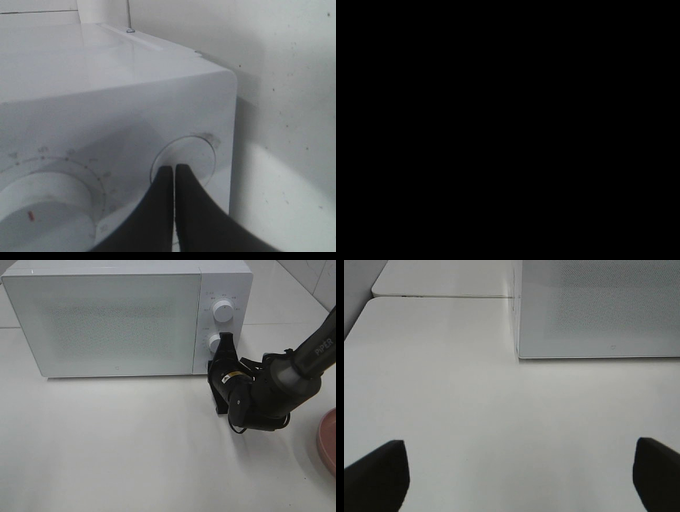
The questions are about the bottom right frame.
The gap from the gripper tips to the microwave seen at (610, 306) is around 39.0 centimetres.
